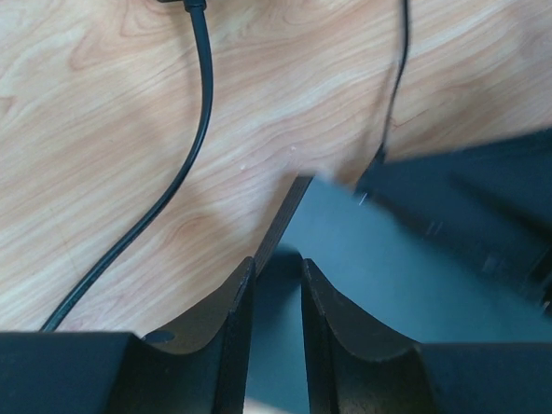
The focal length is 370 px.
less depth (point (34, 131) vs point (425, 390)) - point (425, 390)
camera range to point (351, 6) - 17.3 centimeters
3D distance between point (34, 131) and point (381, 275) - 15.5 centimeters
point (145, 19) depth estimate - 15.3 centimeters
